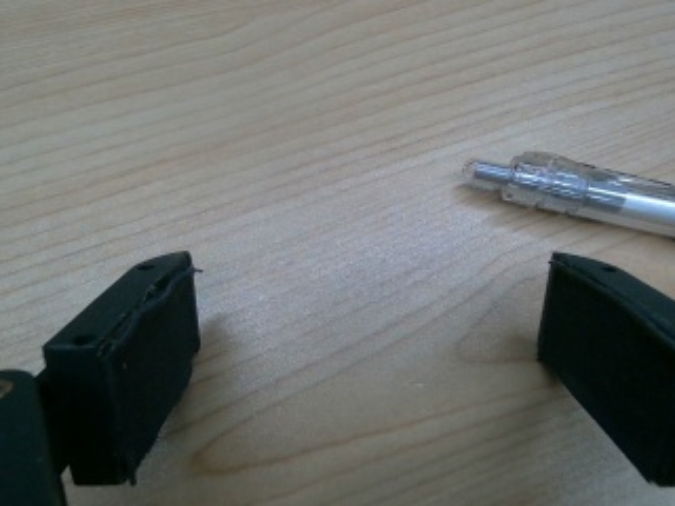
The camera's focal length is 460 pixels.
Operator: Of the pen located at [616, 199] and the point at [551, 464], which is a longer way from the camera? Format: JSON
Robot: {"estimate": "pen located at [616, 199]"}
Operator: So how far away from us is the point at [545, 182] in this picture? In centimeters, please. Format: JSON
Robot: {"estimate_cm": 11.7}
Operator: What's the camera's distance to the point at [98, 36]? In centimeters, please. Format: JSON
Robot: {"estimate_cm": 15.3}
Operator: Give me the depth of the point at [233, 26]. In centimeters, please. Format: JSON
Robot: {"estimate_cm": 15.7}
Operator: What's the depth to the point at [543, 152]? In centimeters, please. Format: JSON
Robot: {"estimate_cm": 13.3}
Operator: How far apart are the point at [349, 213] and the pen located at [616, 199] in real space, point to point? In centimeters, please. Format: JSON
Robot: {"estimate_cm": 6.7}
